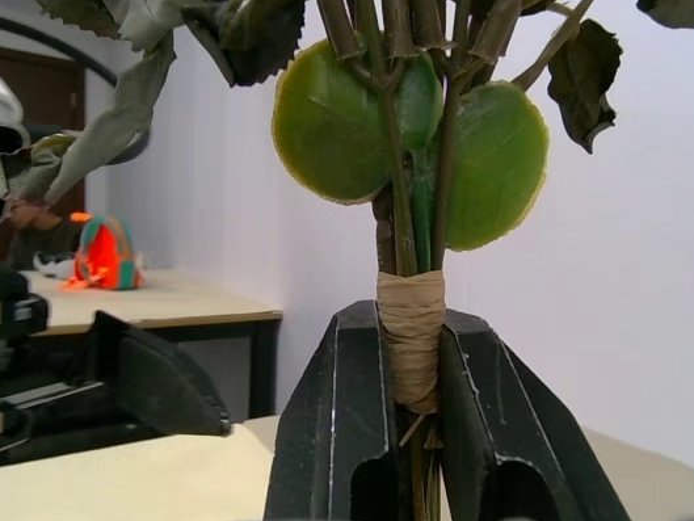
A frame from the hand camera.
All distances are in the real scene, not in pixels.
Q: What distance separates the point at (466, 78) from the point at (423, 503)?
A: I get 7.0 cm.
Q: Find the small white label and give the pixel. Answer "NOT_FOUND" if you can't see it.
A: NOT_FOUND
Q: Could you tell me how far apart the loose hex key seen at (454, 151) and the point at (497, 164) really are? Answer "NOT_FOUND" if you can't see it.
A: NOT_FOUND
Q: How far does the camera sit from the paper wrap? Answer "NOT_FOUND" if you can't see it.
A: Its depth is about 8.2 cm.
